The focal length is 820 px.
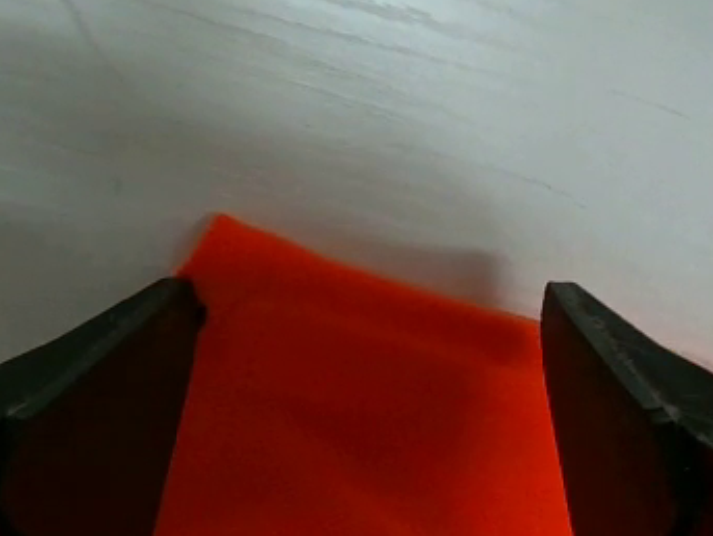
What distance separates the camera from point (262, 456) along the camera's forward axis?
16.3cm

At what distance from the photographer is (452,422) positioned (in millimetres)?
169

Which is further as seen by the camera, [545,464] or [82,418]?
[545,464]

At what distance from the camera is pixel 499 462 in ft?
0.571

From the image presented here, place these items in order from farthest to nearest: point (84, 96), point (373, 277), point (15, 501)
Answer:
1. point (373, 277)
2. point (84, 96)
3. point (15, 501)

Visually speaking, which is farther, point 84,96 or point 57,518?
point 84,96

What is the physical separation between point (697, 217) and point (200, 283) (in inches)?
4.14

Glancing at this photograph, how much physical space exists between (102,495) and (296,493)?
62 millimetres

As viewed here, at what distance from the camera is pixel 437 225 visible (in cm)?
16.1

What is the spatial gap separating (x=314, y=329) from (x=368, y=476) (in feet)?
0.110

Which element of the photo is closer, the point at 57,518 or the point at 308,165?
the point at 57,518

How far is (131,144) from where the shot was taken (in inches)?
5.70

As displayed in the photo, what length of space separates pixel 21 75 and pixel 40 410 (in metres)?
0.070

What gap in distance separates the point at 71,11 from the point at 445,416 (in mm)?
104

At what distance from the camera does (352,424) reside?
16.5 cm

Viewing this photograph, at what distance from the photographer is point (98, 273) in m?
0.151

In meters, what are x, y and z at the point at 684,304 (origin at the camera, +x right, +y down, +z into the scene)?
(0.073, 0.008, 0.179)

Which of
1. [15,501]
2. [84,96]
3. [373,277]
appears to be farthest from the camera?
[373,277]

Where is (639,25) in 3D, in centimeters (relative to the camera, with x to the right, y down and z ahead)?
(5.6, -4.8, 15.6)

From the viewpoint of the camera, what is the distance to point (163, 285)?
0.470 feet

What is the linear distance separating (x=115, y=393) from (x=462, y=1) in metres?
0.091

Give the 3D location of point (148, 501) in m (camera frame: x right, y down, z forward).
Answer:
(-0.032, 0.035, 0.129)

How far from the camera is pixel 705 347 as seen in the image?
0.605 feet
